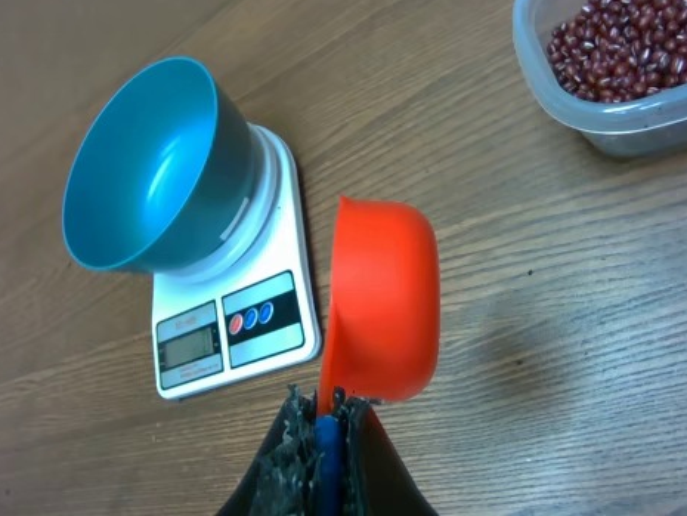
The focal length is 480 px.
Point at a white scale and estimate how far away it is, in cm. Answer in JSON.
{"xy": [235, 326], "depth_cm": 35.5}
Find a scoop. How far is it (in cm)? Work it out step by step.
Position in the image: (383, 330)
Edges: (331, 305), (439, 316)
Apparent size = √((439 - 331)² + (316 - 305)²) = 109 px
Real size ≈ 2.5 cm
Distance from the camera = focal length × real size / apparent size = 480 × 2.5 / 109 = 11.0 cm
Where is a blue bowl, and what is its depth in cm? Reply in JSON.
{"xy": [160, 182], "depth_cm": 42.0}
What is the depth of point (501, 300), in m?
0.28
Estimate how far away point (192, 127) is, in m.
0.41
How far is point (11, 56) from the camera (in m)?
0.59
